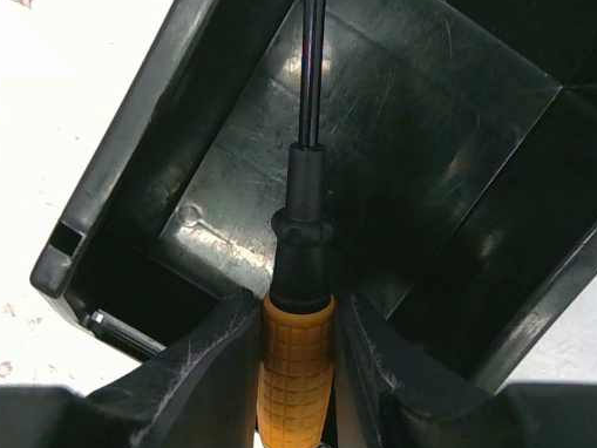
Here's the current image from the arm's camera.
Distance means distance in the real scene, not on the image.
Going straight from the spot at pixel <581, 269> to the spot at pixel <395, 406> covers 8 cm.
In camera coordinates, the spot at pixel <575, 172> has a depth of 14 cm.
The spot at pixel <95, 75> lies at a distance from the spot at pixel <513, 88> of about 16 cm.
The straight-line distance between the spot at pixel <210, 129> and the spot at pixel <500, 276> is 11 cm.
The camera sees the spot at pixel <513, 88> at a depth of 18 cm.
